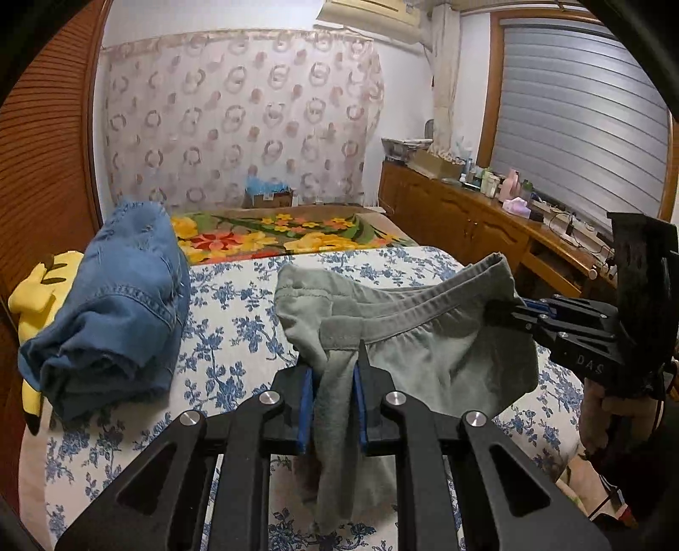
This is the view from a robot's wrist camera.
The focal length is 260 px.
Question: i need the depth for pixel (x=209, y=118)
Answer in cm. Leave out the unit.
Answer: 145.9

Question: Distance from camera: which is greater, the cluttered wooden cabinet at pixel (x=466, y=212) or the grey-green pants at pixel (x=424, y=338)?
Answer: cluttered wooden cabinet

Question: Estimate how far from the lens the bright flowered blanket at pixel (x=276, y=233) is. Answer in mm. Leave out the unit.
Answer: 1152

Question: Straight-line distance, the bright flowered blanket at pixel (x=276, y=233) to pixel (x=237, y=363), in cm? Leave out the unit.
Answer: 97.1

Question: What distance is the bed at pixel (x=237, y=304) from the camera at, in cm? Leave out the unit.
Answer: 32.1

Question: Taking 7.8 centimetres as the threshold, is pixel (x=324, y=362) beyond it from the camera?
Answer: Yep

